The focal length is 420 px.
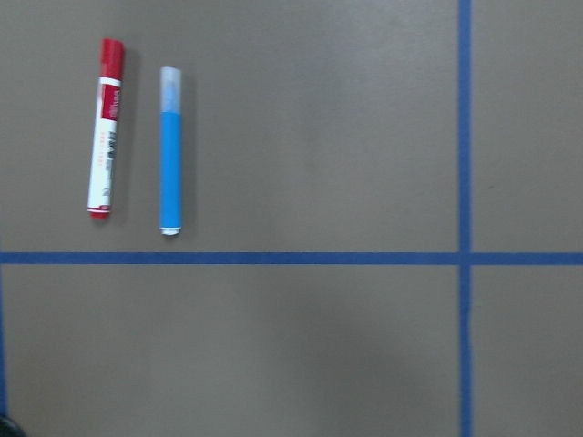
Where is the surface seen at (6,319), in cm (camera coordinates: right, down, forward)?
(-24.8, 8.9, 36.5)

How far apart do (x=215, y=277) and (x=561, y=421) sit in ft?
0.973

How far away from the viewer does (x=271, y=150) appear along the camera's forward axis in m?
0.341

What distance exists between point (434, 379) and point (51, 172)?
1.182 feet

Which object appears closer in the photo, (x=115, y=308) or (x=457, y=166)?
(x=457, y=166)

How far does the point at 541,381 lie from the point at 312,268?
0.199m

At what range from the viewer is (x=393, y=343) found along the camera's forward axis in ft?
1.105

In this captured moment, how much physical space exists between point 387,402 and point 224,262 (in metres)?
0.174

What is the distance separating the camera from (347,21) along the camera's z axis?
333 mm

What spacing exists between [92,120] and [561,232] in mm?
388

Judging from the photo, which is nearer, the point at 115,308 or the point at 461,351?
the point at 461,351

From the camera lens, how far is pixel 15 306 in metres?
0.364

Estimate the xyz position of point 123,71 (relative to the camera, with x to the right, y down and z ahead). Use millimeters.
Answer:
(-140, -121, 349)

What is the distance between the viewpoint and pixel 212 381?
35.0cm

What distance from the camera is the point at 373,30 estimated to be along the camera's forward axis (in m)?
0.331

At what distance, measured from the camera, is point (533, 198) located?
0.325 m

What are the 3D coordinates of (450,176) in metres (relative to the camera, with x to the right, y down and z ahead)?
(0.124, -0.032, 0.329)

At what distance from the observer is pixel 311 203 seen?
33.9cm

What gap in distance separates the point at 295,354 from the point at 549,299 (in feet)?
0.669

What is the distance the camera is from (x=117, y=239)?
0.354 m
